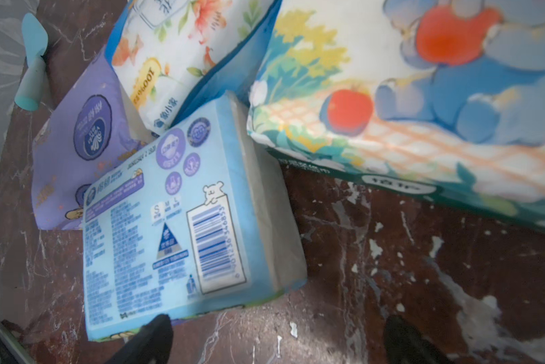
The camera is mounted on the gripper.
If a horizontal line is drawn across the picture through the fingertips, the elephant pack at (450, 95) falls above it.
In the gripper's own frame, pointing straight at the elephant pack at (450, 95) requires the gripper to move up.
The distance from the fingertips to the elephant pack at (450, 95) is 0.098 m.
